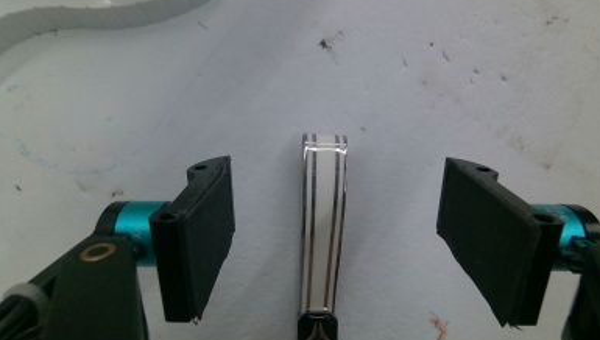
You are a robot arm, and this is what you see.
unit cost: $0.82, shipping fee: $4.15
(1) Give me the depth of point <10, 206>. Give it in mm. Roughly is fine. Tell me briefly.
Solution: Relative to the camera, point <10, 206> sits at a depth of 143 millimeters.
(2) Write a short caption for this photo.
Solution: Open black gripper fingers on either side of a shiny-edged white strip on a pale surface.
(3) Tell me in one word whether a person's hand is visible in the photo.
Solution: No
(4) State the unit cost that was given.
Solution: $0.82
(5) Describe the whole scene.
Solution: Two black gripper fingers with teal joints reach in from the left and right over a pale, speckled surface. Between them lies a narrow white strip with shiny metallic edges and dark lines, ending in a black part at the bottom of the frame.
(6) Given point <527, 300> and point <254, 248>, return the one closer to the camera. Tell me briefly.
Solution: Of point <527, 300> and point <254, 248>, the shallower in depth is point <527, 300>.
